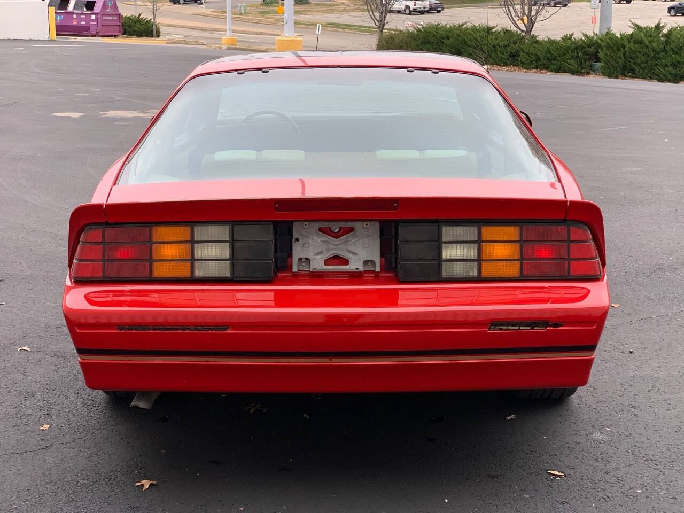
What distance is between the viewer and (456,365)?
321 centimetres

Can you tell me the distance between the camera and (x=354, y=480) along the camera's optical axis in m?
3.40

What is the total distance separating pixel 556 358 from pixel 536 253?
15.1 inches

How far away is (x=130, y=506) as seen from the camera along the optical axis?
10.5 feet

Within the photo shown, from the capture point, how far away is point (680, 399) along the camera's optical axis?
4.18 m

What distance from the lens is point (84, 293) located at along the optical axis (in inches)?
128

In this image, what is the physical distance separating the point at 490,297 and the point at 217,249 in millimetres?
983

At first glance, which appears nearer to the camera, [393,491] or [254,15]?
[393,491]

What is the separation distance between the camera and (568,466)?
3.51m

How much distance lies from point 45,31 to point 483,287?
140ft

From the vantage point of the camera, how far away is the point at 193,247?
3225mm

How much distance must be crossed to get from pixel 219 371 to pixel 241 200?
2.03 ft

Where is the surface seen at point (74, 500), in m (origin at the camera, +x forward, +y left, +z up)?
(3.25, 0.96, -0.88)

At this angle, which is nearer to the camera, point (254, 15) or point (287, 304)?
point (287, 304)

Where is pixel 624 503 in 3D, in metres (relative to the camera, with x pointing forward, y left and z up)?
(3.22, -1.01, -0.88)

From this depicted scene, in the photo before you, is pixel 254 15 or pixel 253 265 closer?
pixel 253 265

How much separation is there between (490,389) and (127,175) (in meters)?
1.65

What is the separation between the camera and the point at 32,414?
400 cm

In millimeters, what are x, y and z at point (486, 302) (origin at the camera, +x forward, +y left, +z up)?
(3164, -504, -160)

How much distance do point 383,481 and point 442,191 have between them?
1.11 metres

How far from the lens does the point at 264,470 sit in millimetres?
3475
